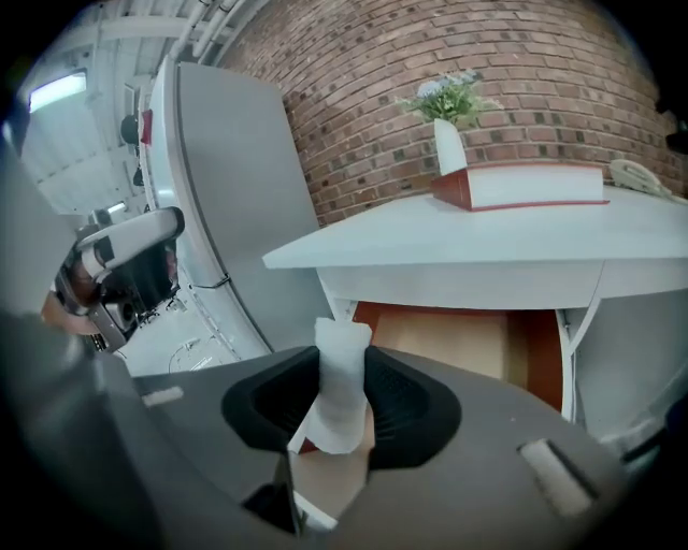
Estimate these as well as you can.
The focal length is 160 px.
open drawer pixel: (463,336)
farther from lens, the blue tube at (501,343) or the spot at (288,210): blue tube not visible
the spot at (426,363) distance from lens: 6.9 centimeters
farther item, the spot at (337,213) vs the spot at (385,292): the spot at (337,213)
